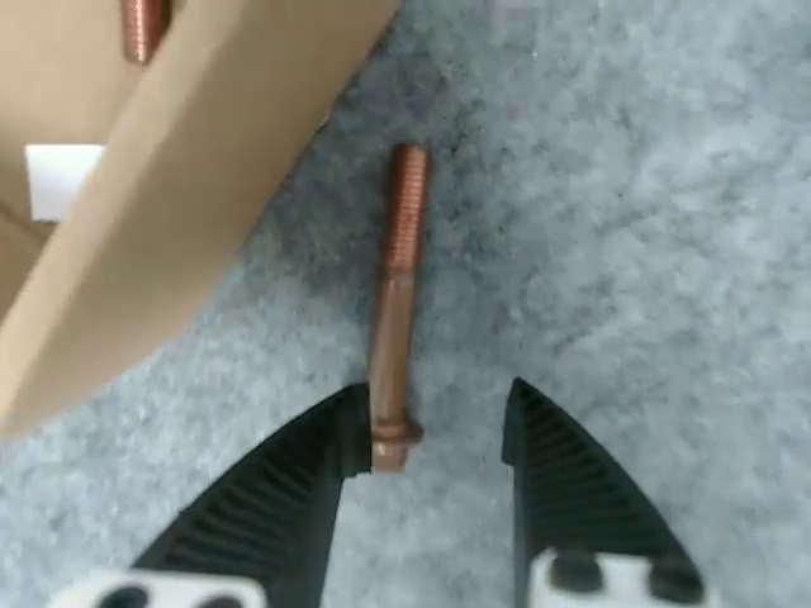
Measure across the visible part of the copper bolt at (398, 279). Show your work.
True size: about 7.6 cm
Endpoints: (392, 472), (403, 145)
Apparent size = sqrt((403 - 392)^2 + (472 - 145)^2) = 327 px
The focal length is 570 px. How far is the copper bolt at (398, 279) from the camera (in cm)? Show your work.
Distance from the camera = focal length * true size / apparent size = 570 * 7.6 / 327 = 13.2 cm
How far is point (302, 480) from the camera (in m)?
0.100
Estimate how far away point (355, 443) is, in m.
0.117
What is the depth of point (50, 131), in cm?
14.2
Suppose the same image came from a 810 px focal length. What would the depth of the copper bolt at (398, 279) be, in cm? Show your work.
Distance from the camera = focal length * true size / apparent size = 810 * 7.6 / 327 = 18.8 cm
